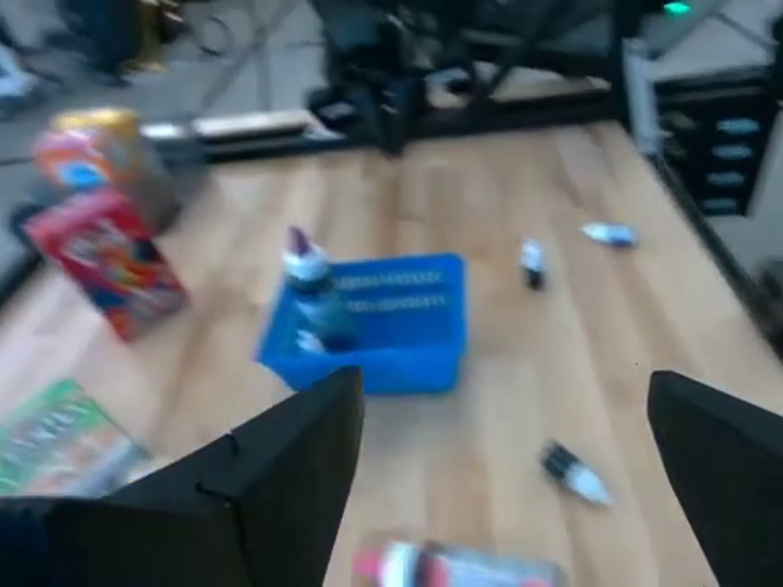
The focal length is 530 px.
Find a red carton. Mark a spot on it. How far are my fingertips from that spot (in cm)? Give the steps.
Where the fingertips would meet: pixel (508, 389), depth ≈ 11.0 cm
Red carton: pixel (90, 233), depth ≈ 44.4 cm
Forward = object depth - fingertip depth = 44.4 - 11.0 = 33.4 cm
Right of the fingertips ≈ -32.3 cm
Down from the fingertips ≈ -7.3 cm
Straight-line distance = √(forward² + right² + down²) = √(33.4² + (-32.3)² + (-7.3)²) = 47.0 cm
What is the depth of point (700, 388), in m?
0.094
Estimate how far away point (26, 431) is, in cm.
38.3
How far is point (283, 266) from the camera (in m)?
0.581
